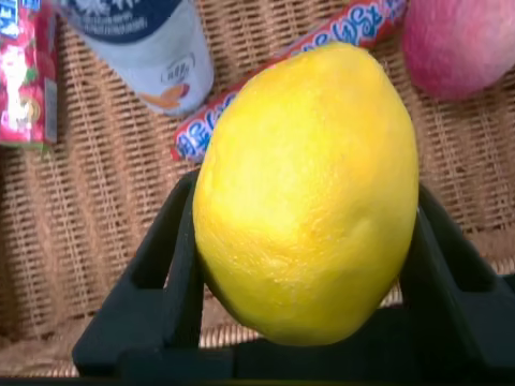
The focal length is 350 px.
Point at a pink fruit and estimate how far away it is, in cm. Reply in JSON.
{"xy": [467, 43], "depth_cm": 17.7}
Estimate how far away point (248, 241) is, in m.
0.084
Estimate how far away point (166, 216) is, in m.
0.108
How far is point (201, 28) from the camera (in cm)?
16.4
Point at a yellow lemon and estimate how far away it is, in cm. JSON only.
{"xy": [305, 193], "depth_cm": 7.8}
